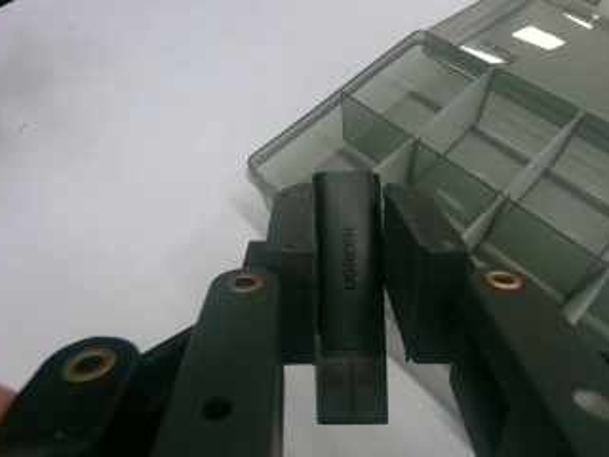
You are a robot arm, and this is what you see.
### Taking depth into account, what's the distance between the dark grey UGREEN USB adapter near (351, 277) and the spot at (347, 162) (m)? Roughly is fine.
0.15 meters

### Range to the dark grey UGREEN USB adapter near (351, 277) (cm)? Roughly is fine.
9 centimeters

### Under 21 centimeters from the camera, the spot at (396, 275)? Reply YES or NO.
YES

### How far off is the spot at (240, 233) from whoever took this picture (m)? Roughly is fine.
0.22 meters

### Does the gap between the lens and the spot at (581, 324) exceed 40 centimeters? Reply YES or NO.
NO

